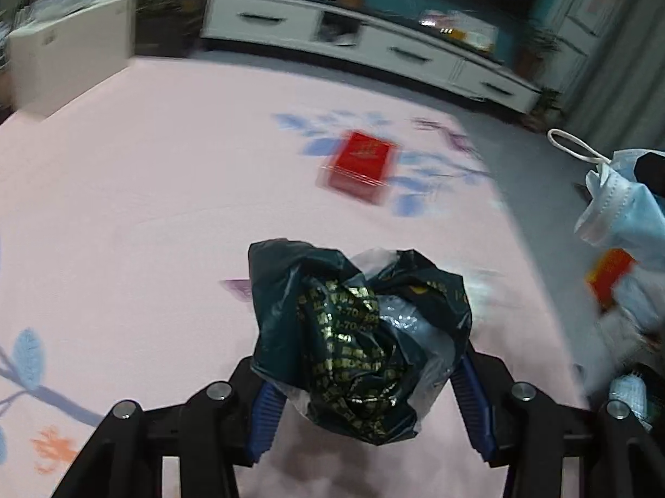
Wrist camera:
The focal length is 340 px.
(1) If you cut the photo in half but wanted to keep the part of the pink cloth at pixel (137, 220), which half would you keep, left or right?
Solution: left
(2) What sign is the pink cloth at pixel (137, 220)'s horizontal offset from centre if rightward counts as positive, positive or negative?
Solution: negative
